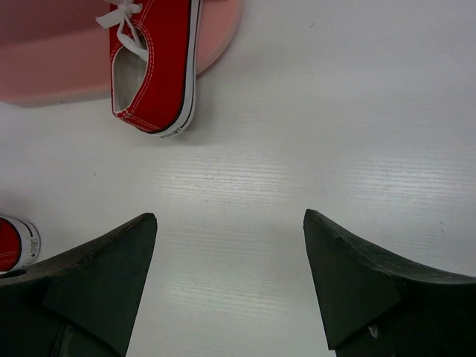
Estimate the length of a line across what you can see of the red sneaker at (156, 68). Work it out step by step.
Real span: about 7.7 cm
Opposite edges: (111, 68), (195, 68)
Span in pixels = 195 - 111 = 84 px
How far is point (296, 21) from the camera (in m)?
0.306
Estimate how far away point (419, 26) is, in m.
0.272
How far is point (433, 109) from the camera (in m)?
0.264
